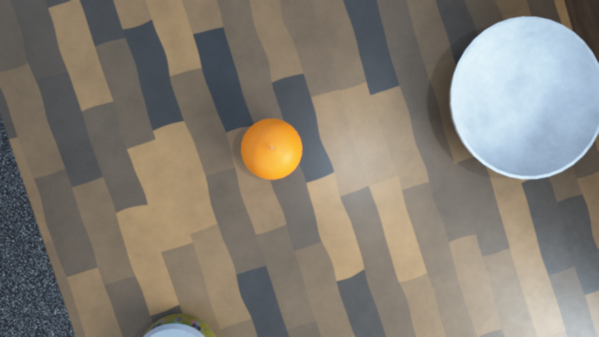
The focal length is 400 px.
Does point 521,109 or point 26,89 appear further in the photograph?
point 521,109

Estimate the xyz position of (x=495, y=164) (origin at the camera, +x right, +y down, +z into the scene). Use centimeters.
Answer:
(21.4, -0.4, 43.5)

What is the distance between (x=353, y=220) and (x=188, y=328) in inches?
8.28

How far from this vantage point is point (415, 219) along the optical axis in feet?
1.508

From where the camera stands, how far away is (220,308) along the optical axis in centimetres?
44.4

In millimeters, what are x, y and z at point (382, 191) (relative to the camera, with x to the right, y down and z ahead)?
(95, 26, 456)

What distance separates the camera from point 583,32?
524 millimetres

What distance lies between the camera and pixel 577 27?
0.532 meters

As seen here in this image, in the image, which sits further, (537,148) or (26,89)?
(537,148)

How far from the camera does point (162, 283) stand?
43.9 centimetres

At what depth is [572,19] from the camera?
53.5cm

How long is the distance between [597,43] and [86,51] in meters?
0.618

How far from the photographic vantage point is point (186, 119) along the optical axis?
0.439 meters

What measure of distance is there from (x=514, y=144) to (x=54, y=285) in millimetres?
1098

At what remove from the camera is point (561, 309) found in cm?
47.4

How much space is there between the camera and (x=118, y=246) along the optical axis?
435 millimetres

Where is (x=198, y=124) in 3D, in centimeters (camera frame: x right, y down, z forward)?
(-11.2, -4.9, 44.0)

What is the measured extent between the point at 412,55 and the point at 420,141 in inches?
3.92

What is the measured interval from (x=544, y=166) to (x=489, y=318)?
187 mm

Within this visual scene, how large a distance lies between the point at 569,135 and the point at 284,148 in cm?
32.3
